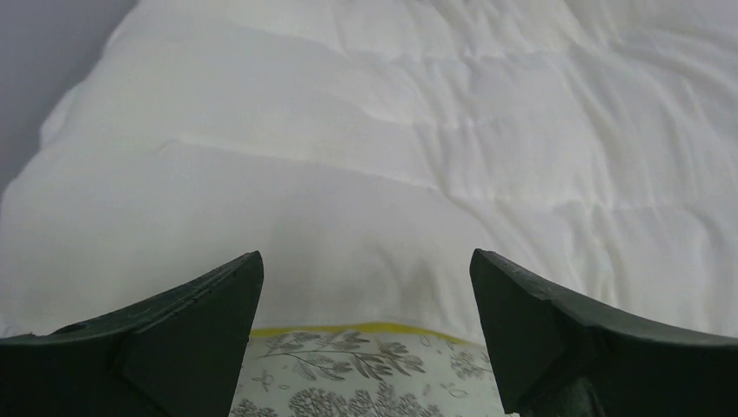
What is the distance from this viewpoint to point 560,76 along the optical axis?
0.886 ft

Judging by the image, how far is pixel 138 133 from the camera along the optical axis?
223mm

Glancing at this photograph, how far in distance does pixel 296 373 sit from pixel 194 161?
5.80 inches

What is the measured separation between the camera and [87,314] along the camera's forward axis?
18.5 cm

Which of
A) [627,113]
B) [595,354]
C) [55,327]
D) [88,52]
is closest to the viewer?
[595,354]

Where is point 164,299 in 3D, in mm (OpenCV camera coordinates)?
(-52, 22, 93)

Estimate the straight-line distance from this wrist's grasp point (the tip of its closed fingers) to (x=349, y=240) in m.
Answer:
0.072

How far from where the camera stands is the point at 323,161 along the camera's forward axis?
0.777ft

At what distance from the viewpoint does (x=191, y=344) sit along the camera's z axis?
92 millimetres

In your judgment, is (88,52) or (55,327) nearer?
(55,327)

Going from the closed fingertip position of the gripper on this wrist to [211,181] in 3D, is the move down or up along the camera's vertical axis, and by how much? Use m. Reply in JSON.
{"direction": "up", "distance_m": 0.037}

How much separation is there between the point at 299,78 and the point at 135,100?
108mm

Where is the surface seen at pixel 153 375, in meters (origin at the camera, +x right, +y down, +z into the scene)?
(-0.045, 0.034, 0.077)

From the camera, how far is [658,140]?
0.232 meters

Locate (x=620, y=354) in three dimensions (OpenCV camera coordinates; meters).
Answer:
(0.041, 0.023, 0.060)

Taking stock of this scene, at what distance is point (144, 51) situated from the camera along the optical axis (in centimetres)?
25.4

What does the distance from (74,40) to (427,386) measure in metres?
0.434

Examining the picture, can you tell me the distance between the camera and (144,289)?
0.192 meters

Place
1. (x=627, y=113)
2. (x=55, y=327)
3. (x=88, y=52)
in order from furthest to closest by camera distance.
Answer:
(x=88, y=52)
(x=627, y=113)
(x=55, y=327)

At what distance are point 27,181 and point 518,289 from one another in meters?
0.252

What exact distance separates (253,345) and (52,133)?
0.586 ft

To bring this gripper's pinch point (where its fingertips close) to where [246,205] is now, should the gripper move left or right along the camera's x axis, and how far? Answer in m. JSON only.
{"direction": "left", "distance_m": 0.070}

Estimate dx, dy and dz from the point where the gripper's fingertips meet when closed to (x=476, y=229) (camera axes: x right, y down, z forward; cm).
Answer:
(6.7, -0.8, 7.9)

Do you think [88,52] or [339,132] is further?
[88,52]

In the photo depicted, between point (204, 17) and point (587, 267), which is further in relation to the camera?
point (204, 17)

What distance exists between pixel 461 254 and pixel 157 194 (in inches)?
7.01

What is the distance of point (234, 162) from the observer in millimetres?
226
